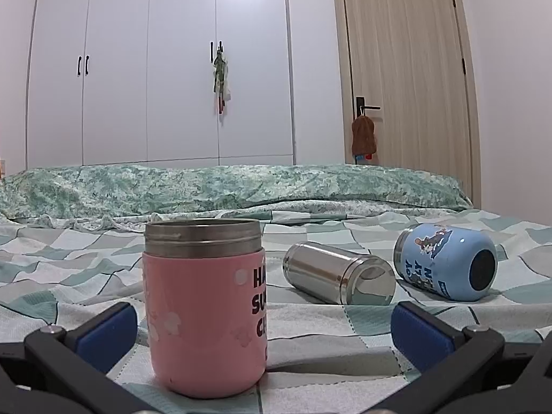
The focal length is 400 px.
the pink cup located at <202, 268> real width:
7.4 cm.
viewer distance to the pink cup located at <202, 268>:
22.4 cm.
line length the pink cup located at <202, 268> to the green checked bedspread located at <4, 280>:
45.9 cm.
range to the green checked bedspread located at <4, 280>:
50.5 cm.
